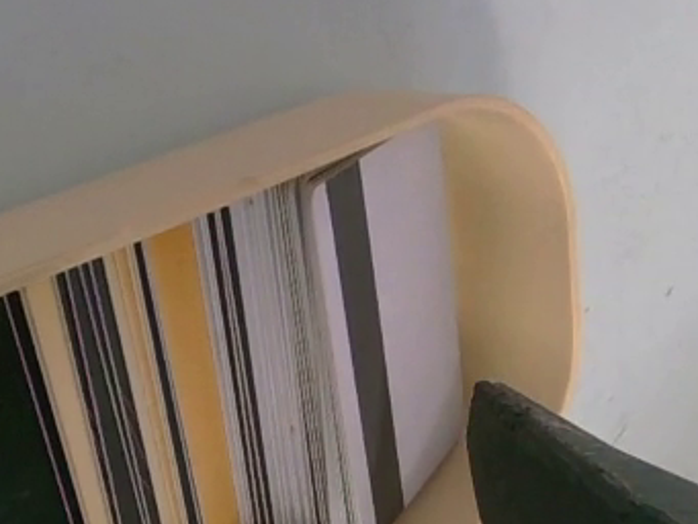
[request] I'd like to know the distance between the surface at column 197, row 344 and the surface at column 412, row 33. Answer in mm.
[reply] around 99 mm
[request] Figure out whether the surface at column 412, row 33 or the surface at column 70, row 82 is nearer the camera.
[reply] the surface at column 70, row 82
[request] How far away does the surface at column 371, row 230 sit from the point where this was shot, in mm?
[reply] around 171 mm
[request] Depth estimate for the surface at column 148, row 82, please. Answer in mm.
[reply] around 175 mm
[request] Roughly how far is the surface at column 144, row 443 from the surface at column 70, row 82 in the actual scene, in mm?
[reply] around 71 mm
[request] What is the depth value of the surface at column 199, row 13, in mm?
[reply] around 180 mm
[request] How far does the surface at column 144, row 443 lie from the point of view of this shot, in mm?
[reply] around 166 mm
